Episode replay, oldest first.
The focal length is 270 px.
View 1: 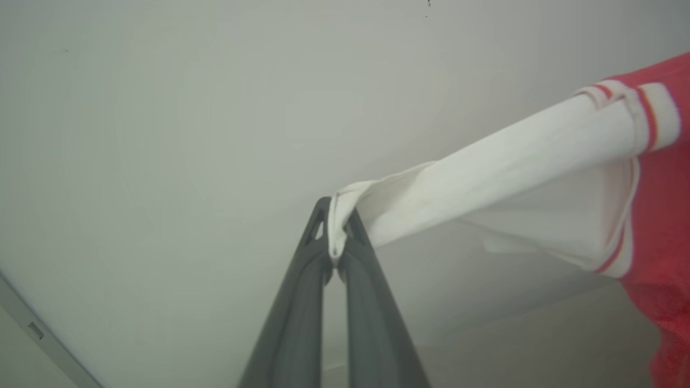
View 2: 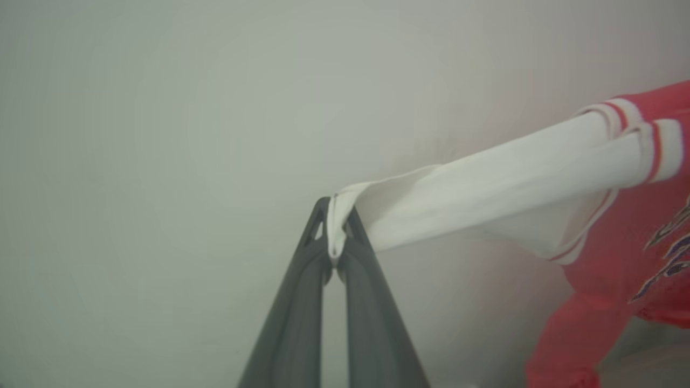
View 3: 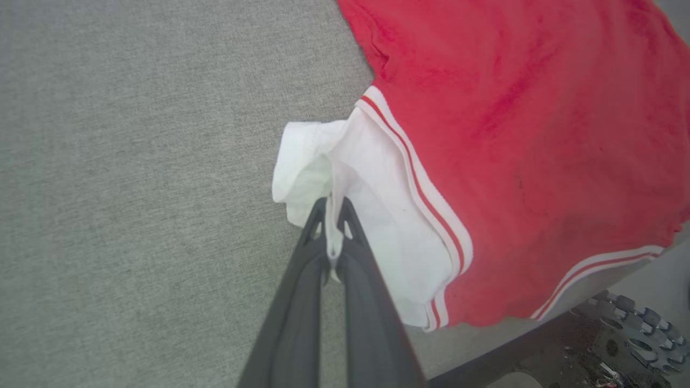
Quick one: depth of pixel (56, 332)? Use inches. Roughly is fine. 5
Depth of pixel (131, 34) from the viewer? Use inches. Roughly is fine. 6
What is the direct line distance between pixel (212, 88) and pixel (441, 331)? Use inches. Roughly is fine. 8
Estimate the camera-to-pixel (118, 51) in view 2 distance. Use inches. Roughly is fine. 9
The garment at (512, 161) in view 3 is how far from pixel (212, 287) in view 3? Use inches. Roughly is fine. 8
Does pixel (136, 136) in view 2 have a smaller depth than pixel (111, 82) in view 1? yes
